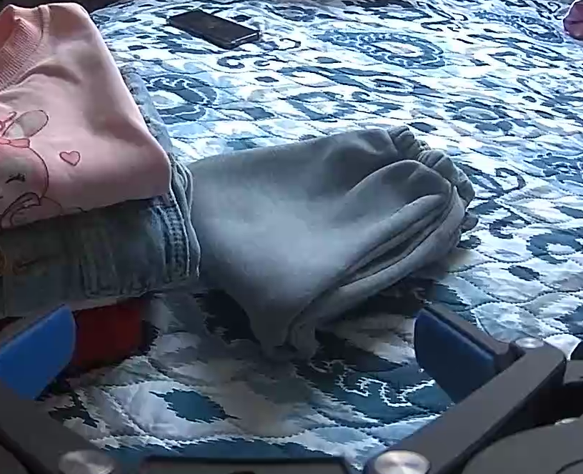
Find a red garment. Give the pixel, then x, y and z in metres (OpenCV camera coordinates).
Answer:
(110,326), at (-0.122, 0.063, 0.348)

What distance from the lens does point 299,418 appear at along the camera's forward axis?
1.105 ft

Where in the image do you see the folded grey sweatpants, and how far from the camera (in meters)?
[314,219], 0.426 meters

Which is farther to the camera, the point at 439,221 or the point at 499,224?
the point at 499,224

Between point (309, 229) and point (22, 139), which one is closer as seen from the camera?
point (22, 139)

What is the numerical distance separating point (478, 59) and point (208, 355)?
0.703m

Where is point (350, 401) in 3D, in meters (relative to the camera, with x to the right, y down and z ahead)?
(0.041, 0.111, 0.349)

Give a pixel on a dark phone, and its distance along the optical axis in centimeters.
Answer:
[213, 27], 83.2 centimeters

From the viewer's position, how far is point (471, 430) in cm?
7.2

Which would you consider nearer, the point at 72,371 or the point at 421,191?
the point at 72,371

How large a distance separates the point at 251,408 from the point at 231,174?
189 millimetres

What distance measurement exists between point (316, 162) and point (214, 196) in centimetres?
9.9

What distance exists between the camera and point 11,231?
0.254 m

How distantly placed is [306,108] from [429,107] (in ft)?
0.550

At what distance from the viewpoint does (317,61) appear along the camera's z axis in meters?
0.766

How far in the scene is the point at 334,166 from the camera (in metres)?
0.458

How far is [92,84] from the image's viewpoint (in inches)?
11.85

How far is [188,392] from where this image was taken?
34.3 cm

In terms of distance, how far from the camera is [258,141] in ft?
1.900

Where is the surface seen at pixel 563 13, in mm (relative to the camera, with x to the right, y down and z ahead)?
(704, -541, 1144)
